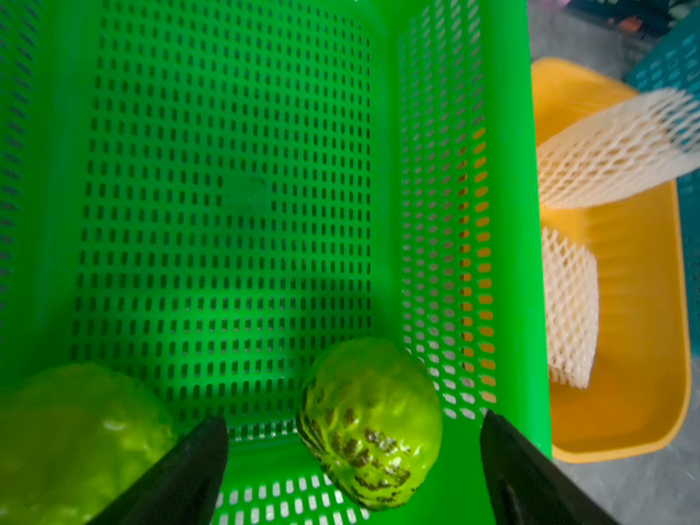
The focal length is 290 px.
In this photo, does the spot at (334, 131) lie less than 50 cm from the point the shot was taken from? yes
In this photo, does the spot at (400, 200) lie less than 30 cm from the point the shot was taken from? yes
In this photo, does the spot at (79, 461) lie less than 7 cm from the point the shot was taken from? no
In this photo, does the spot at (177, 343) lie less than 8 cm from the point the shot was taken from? no
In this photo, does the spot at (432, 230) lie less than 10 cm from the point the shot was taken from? no
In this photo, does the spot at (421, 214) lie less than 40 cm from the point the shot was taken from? yes
